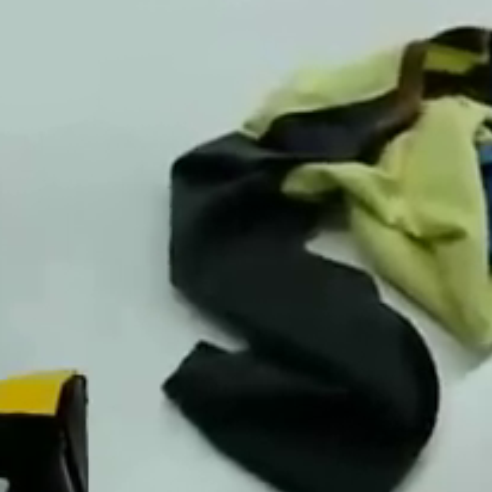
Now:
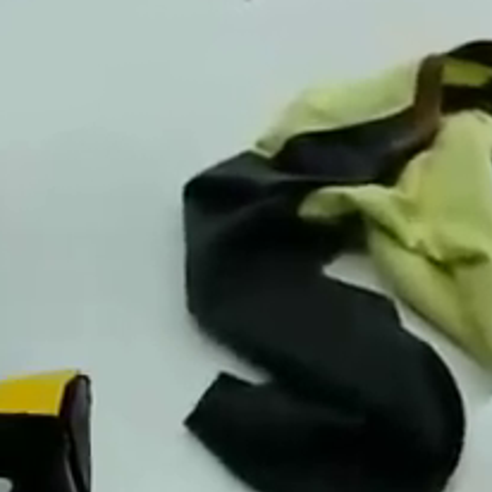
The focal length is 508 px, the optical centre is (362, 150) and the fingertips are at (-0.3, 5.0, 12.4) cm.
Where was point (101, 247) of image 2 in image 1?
[90, 224]
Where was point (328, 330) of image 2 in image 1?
[308, 303]
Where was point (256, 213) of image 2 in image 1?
[241, 189]
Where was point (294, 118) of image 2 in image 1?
[282, 100]
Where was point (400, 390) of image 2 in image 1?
[376, 362]
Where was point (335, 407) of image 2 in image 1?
[312, 376]
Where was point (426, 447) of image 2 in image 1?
[398, 419]
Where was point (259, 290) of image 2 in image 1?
[241, 263]
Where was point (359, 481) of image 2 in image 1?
[335, 451]
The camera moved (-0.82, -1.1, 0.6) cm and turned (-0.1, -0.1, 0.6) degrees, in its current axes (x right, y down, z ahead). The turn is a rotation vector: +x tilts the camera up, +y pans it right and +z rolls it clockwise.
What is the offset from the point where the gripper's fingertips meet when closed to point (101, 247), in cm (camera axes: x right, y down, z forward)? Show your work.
Same point in image 1: (90, 224)
Lens distortion: too large to triangulate
Estimated depth ≈ 24.7 cm
Right of the camera ≈ -14.2 cm
Down from the camera ≈ 5.3 cm
From the fingertips = (right, down, depth) − fingertips = (-14.2, 5.3, 24.7) − (-0.3, 5.0, 12.4) = (-13.9, 0.3, 12.3) cm
If I closed now, would that point be between the fingertips? no
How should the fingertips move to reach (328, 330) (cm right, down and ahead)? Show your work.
Same point in image 1: (308, 303)
Lens distortion: too large to triangulate
Estimated depth ≈ 20.3 cm
Right of the camera ≈ -1.4 cm
Down from the camera ≈ 7.6 cm
From the fingertips = (right, down, depth) − fingertips = (-1.4, 7.6, 20.3) − (-0.3, 5.0, 12.4) = (-1.1, 2.6, 7.9) cm
If I closed now, would that point be between the fingertips? no
